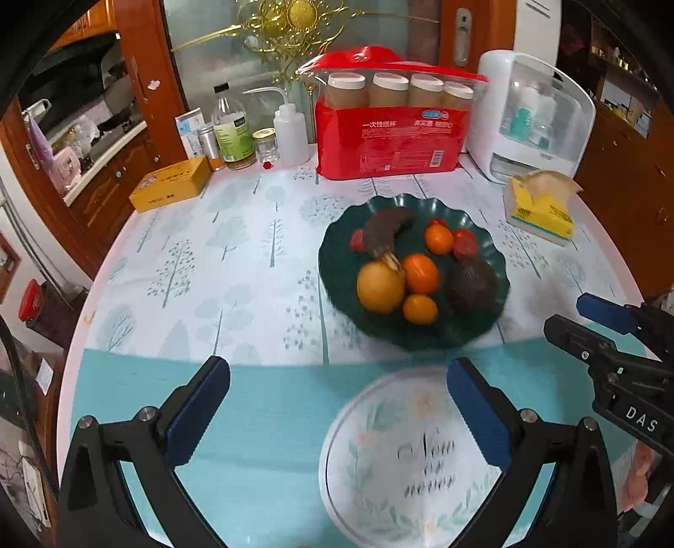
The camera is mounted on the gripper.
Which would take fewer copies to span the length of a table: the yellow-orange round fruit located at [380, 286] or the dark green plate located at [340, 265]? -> The dark green plate
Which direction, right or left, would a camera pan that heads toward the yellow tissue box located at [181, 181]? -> Left
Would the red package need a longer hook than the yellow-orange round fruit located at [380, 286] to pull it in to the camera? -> Yes
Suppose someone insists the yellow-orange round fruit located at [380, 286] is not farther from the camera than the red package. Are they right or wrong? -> Right
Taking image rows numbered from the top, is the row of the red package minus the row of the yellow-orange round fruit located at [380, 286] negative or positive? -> Negative
